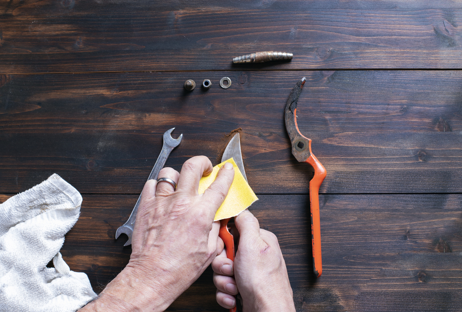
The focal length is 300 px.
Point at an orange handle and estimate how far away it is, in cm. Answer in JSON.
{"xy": [315, 212], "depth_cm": 32.7}
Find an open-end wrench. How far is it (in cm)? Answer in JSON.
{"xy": [152, 176], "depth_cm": 34.1}
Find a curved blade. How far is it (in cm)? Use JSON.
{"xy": [293, 127], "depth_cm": 33.8}
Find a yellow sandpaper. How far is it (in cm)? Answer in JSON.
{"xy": [234, 194], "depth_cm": 30.9}
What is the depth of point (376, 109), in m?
0.35
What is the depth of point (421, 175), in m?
0.34
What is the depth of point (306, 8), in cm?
35.7
